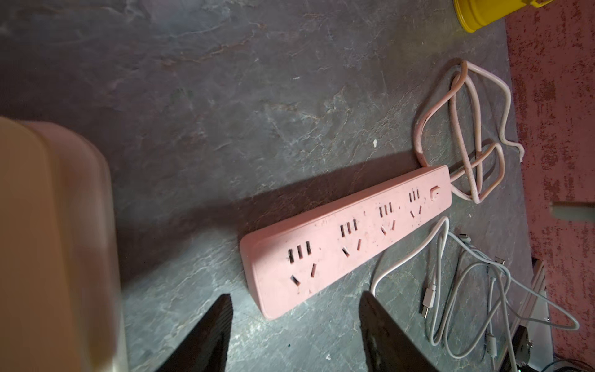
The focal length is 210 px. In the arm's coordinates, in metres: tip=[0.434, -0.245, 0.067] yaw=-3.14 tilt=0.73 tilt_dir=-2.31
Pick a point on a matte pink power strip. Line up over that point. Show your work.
Matte pink power strip: at (298, 254)
Spot straight below the gripper: (271, 282)
Gap right in the image ≈ 0.017 m
Gap up in the image ≈ 0.012 m
Image right, in the arm's axes = (cos(yaw), sin(yaw)) = (cos(-3.14), sin(-3.14)) = (-1.000, -0.002)
Image up, in the arm's axes = (-sin(yaw), cos(yaw)) = (0.002, -1.000)
Move = gap right * image right + gap up * image up = 0.017 * (-1.000, -0.002) + 0.012 * (0.002, -1.000) = (-0.017, -0.012) m
Target = tip + move = (0.434, -0.245) + (-0.017, -0.012) = (0.417, -0.257) m
Distance to move = sqrt((-0.017)^2 + (-0.012)^2) = 0.021 m
Lined up to begin with (within 0.02 m)? 0.021 >= 0.02, so no
